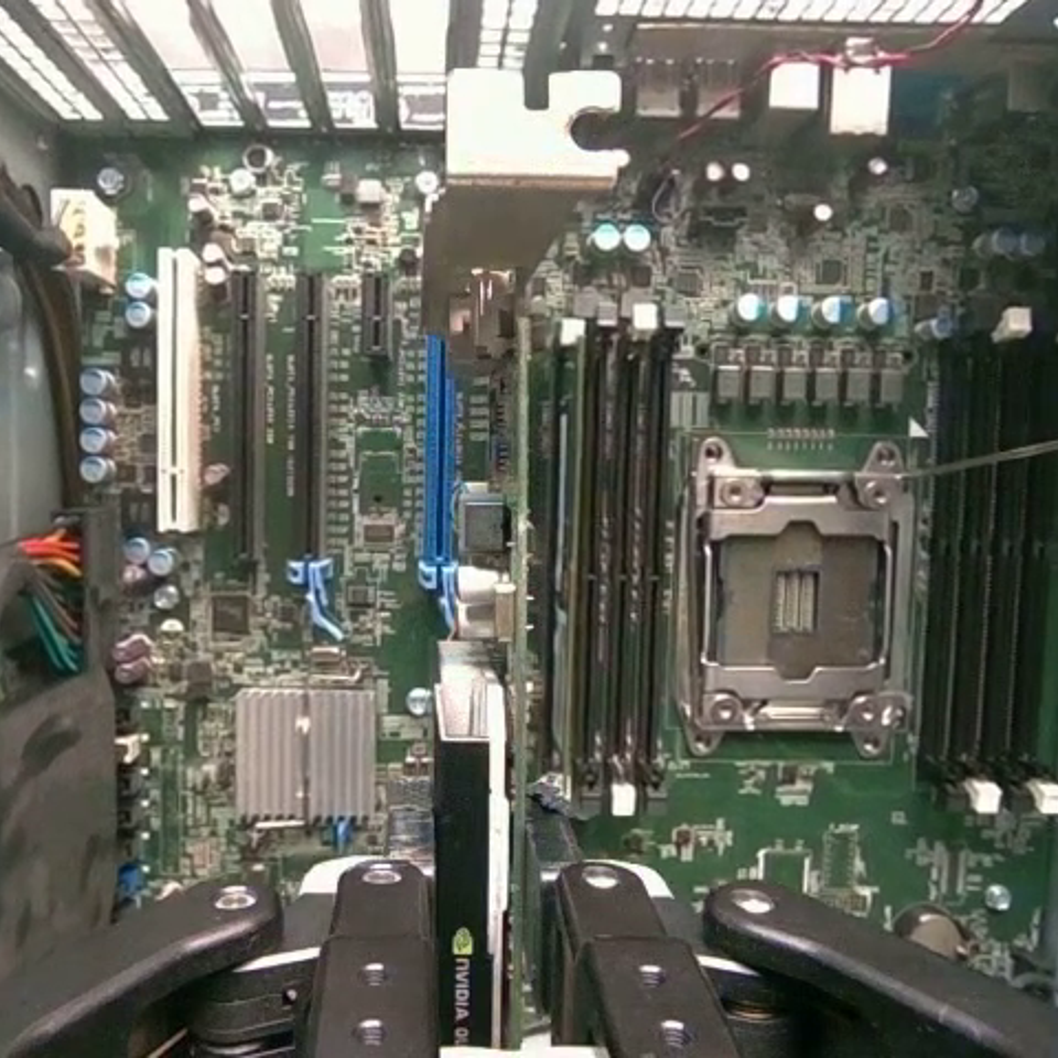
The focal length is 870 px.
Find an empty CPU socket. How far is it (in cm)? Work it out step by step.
Position in the image: (794, 583)
Opposite edges: (792, 729), (796, 467)
Size in pixels = sqrt((796 - 792)^2 + (729 - 467)^2) = 262 px
True size ≈ 8.4 cm
Depth = focal length * true size / size in pixels = 870 * 8.4 / 262 = 27.9 cm
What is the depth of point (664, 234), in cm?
27.3
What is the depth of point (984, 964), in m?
0.29
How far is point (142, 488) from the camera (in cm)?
27.8
